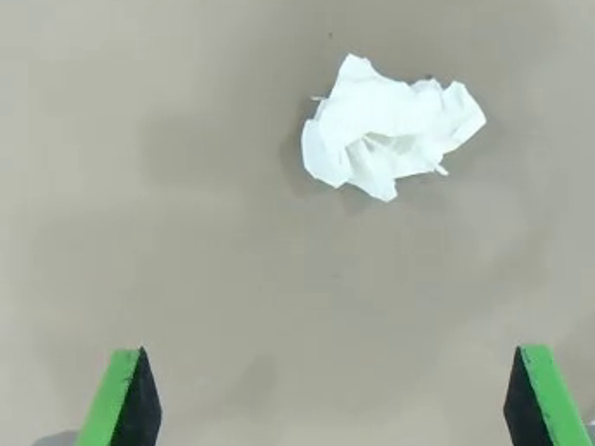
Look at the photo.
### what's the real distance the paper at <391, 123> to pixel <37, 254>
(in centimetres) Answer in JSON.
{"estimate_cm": 18.1}

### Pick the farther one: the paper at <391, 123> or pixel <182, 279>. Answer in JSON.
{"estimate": "pixel <182, 279>"}

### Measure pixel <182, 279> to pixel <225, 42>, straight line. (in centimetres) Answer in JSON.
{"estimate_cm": 11.1}

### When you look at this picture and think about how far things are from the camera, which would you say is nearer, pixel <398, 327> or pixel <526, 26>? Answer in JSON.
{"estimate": "pixel <526, 26>"}

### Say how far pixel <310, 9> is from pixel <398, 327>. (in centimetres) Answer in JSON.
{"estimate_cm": 15.2}

